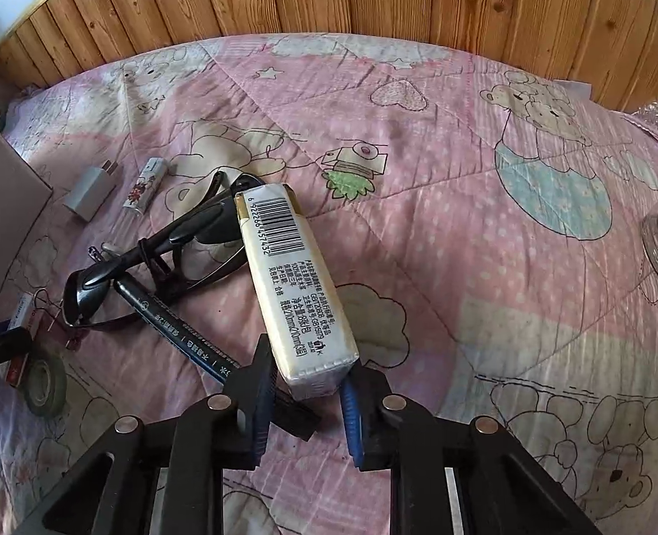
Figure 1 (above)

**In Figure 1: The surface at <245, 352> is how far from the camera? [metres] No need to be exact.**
0.14 m

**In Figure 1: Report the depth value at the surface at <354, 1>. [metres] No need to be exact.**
0.25 m

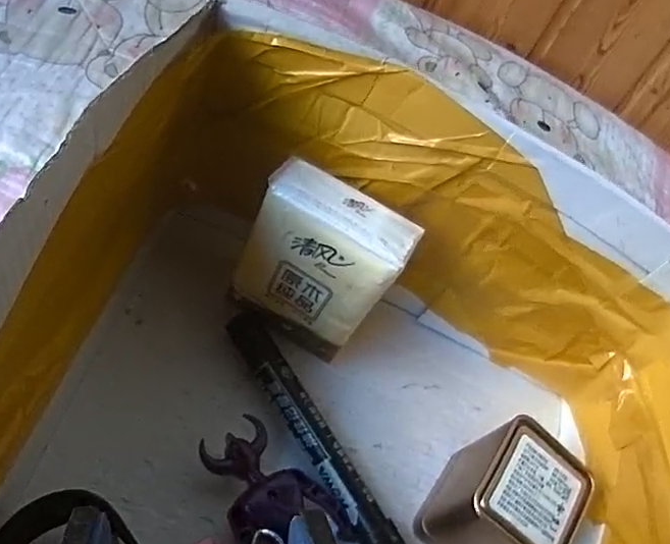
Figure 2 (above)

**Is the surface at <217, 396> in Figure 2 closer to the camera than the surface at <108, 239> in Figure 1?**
No

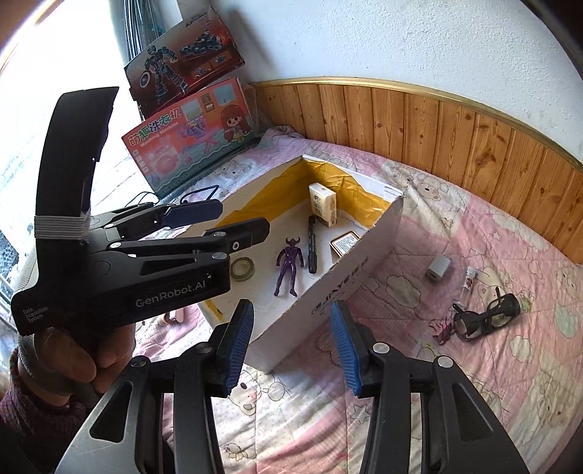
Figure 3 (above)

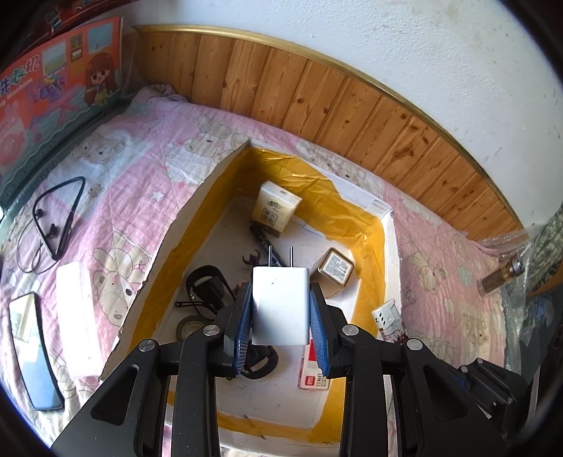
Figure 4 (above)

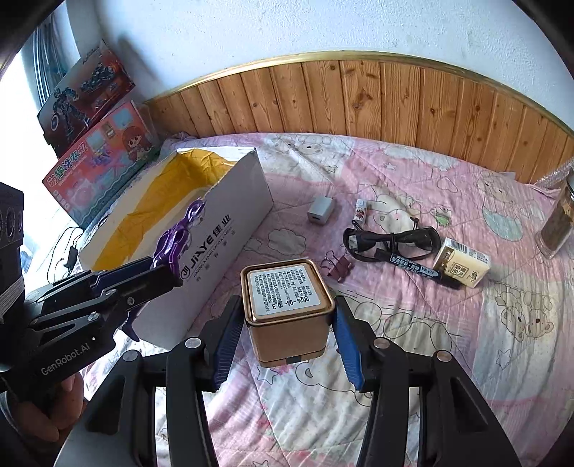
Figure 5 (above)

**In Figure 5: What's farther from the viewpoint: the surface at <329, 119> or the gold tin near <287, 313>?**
The surface at <329, 119>

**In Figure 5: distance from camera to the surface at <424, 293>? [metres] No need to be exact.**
0.24 m

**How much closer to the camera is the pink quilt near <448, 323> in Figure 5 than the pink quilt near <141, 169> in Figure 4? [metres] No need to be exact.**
0.12 m

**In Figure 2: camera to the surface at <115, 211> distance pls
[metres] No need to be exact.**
0.20 m

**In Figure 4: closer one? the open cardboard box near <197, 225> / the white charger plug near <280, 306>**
The white charger plug

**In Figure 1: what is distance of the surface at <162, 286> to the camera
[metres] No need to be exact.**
0.15 m

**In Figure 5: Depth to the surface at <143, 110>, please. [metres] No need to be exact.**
0.65 m

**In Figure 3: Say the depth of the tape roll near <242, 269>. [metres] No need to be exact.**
0.40 m

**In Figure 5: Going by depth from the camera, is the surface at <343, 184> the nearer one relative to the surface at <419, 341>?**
No

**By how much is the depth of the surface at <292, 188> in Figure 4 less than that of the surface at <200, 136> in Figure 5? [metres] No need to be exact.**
0.41 m

